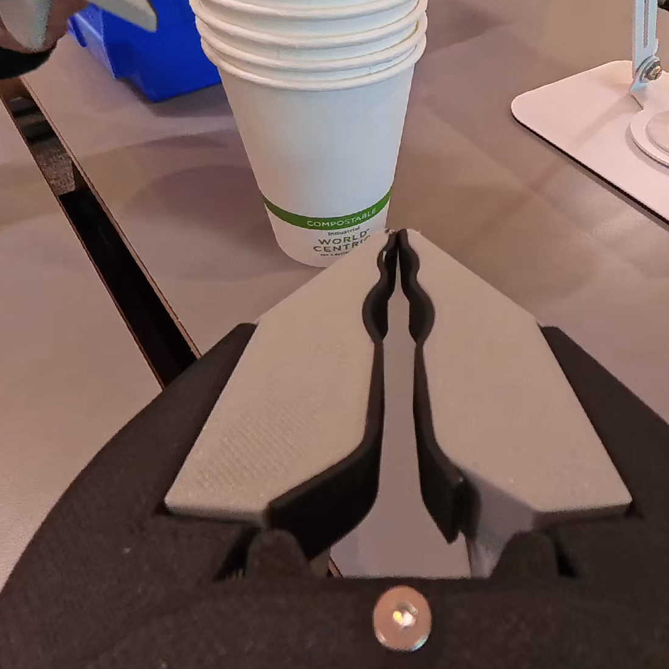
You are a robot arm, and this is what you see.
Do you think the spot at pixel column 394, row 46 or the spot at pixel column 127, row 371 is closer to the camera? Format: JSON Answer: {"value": "spot at pixel column 394, row 46"}
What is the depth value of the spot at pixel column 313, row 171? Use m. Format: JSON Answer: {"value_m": 0.206}
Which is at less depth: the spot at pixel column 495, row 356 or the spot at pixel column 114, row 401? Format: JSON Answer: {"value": "spot at pixel column 495, row 356"}
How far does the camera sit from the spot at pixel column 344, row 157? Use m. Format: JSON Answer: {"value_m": 0.200}
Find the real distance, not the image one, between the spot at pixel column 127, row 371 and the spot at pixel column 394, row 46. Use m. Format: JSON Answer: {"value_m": 0.176}
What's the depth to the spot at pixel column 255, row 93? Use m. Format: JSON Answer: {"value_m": 0.179}
